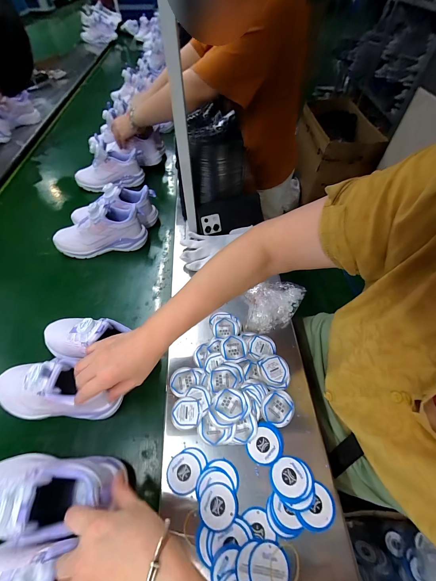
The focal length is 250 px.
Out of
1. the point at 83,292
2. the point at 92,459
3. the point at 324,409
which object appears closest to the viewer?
the point at 92,459

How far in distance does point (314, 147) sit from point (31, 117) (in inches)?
57.04

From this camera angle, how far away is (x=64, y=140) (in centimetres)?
108.4

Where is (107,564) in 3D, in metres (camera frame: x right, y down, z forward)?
(-0.097, 0.240, 0.221)

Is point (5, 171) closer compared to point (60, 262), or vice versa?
point (60, 262)

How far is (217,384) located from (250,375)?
57 millimetres

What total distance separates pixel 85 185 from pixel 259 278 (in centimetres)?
69.4

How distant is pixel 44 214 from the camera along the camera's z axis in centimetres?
79.7

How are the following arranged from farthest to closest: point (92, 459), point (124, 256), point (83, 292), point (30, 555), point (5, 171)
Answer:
point (5, 171), point (124, 256), point (83, 292), point (92, 459), point (30, 555)

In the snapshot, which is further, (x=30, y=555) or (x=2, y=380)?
(x=2, y=380)

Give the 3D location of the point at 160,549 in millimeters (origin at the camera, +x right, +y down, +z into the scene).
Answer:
(-51, 231, 224)

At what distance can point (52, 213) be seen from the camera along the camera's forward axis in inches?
31.52

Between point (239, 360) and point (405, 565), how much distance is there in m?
0.66

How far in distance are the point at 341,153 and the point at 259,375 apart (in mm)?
1383

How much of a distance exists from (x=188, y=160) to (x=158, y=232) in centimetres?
24.4

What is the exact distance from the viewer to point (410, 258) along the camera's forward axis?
0.21m

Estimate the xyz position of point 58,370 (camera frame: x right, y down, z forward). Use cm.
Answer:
(-23.0, 11.5, 36.1)

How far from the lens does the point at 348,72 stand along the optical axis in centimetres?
172.2

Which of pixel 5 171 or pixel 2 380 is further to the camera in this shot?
pixel 5 171

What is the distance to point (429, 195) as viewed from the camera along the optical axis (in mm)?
183

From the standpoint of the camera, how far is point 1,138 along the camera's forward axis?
906mm

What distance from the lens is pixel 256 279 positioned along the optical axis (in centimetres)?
36.7

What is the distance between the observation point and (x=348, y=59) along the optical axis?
5.502ft
